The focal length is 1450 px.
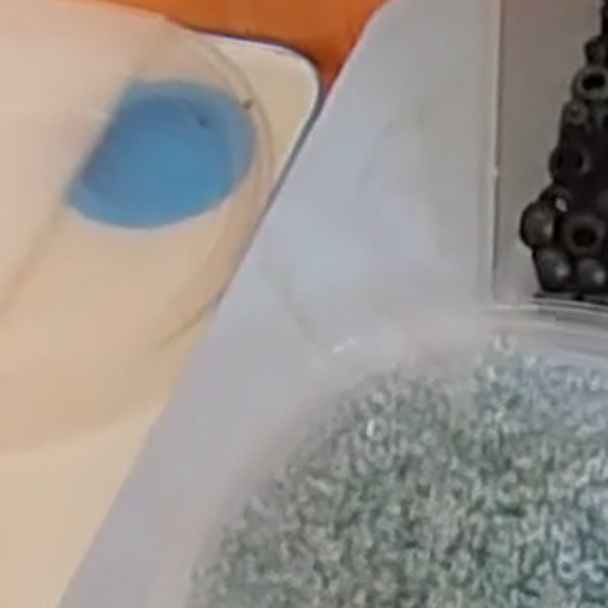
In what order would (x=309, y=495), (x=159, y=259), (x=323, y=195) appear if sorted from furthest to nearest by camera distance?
1. (x=159, y=259)
2. (x=323, y=195)
3. (x=309, y=495)

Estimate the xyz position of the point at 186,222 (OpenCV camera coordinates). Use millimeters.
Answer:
(-53, -36, 672)

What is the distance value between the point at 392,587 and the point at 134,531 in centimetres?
9.3

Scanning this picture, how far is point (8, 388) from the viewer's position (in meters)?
0.633

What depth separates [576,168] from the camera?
52.8 centimetres

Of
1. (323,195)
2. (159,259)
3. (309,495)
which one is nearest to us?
(309,495)

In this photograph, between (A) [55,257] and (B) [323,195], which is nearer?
(B) [323,195]

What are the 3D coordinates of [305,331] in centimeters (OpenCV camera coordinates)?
(0.1, 1.0, 52.9)

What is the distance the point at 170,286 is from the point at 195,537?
207 millimetres

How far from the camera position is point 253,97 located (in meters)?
0.691

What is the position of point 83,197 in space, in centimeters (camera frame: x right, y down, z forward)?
(-10.0, -4.8, 68.3)

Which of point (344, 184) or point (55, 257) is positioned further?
point (55, 257)

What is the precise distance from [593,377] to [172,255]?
234mm

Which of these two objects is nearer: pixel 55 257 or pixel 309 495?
pixel 309 495

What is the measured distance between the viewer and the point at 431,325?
52.7 centimetres

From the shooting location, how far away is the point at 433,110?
587 mm

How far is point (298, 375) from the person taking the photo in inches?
20.06

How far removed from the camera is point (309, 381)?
19.95 inches

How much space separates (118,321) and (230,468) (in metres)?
0.181

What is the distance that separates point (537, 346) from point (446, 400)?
0.041m

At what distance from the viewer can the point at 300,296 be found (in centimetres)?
54.6

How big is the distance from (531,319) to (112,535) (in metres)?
0.165

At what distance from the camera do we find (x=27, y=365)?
640mm
